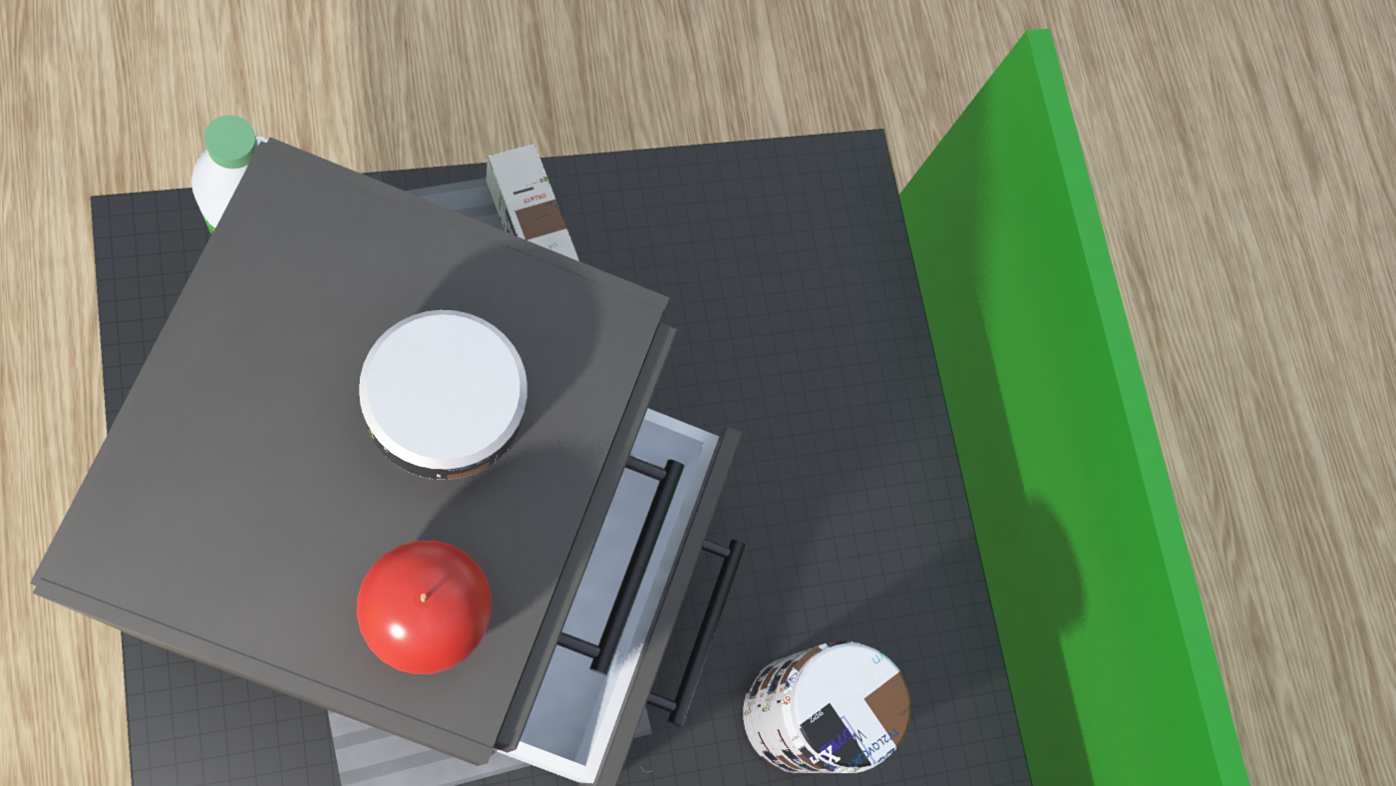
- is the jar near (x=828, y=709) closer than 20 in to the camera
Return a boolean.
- false
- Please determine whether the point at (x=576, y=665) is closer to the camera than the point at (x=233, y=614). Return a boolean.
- false
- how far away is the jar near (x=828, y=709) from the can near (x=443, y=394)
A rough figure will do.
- The distance is about 13 in.
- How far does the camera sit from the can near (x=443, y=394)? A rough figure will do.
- It's about 27 in away.
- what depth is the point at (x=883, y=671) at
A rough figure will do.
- It's roughly 34 in from the lens.
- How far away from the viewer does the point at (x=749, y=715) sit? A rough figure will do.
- Around 38 in.
